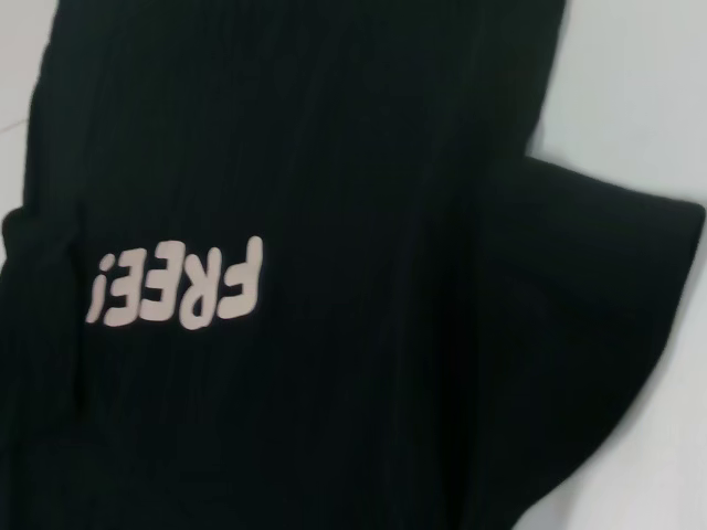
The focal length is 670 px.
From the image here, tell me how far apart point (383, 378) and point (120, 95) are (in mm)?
352

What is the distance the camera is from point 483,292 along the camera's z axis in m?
0.295

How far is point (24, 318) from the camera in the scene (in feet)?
1.732

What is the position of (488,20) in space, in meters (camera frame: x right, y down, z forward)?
(0.063, -0.122, 0.332)

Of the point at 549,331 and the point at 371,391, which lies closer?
the point at 549,331

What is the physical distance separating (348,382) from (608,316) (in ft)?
0.416

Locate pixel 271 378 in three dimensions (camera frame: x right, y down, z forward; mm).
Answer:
(-48, 59, 359)

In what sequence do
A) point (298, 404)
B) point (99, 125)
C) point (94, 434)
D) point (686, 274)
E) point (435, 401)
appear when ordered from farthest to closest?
point (99, 125) > point (94, 434) > point (298, 404) > point (435, 401) > point (686, 274)

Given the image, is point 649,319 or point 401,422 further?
point 401,422

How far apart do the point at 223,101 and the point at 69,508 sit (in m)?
0.284

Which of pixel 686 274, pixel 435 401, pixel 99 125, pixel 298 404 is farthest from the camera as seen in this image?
pixel 99 125

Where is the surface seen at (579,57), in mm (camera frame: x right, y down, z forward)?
(98, -94, 302)

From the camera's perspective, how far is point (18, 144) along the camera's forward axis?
2.109ft

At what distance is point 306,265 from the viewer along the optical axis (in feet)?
1.195

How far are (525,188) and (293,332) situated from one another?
14.3 cm

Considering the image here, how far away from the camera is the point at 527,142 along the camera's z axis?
1.000 ft

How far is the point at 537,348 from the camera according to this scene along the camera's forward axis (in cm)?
27.5

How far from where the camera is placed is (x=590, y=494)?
25.0 centimetres

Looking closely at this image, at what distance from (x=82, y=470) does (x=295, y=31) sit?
31.3 cm

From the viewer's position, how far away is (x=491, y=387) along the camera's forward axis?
282mm

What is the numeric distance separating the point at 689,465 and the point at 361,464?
5.46 inches

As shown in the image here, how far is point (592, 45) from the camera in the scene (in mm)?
300

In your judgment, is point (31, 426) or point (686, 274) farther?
point (31, 426)
